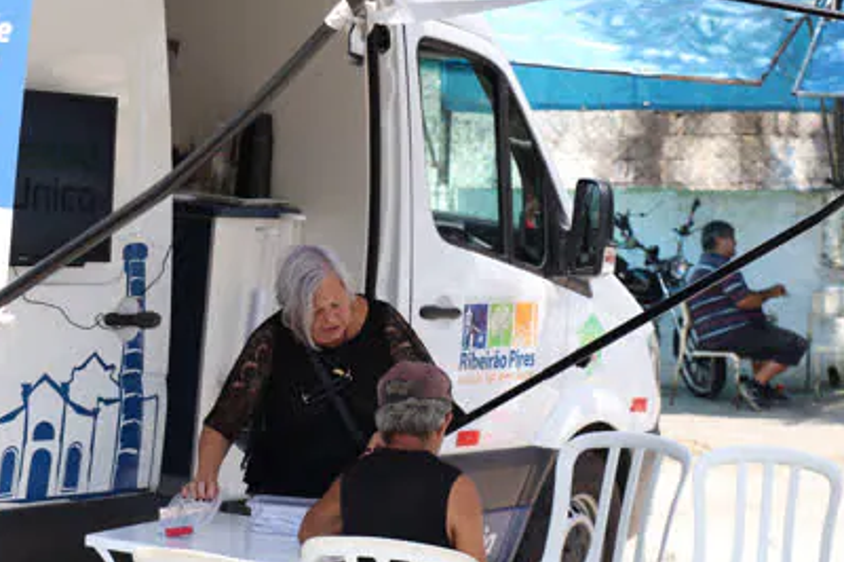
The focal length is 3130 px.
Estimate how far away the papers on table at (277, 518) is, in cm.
841.8
